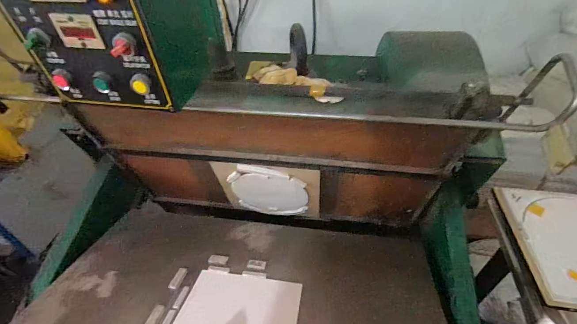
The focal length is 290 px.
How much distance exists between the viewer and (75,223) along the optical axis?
87.7 cm

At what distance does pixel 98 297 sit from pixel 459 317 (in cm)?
84.1

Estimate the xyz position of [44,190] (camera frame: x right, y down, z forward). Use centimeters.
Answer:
(-130.0, 15.2, 157.2)

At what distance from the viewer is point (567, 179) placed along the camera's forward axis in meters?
1.496

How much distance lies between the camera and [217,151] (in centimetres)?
81.9

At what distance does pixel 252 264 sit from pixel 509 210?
0.744 metres

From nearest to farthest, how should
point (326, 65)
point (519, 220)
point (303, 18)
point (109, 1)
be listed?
point (109, 1), point (519, 220), point (326, 65), point (303, 18)

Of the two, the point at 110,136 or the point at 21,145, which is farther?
the point at 21,145

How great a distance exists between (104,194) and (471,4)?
2.351 m

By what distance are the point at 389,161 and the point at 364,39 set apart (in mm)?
1536

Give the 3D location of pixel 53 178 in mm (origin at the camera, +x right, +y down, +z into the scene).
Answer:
(-1267, 87, 1586)

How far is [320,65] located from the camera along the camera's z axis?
130.8cm

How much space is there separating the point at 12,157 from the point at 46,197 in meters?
0.253

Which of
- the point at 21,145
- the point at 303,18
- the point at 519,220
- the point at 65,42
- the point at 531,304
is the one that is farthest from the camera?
the point at 303,18

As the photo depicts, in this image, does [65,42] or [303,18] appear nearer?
[65,42]

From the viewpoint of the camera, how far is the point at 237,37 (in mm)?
1903

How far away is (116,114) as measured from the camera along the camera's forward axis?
768 mm

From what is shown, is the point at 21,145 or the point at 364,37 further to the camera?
the point at 364,37

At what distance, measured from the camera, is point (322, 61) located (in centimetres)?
130.0

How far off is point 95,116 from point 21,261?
1.439 metres

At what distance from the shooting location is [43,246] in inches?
62.50

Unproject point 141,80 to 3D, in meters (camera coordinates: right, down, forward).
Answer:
(-0.198, -0.110, 0.396)

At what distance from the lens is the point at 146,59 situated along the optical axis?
38.2cm
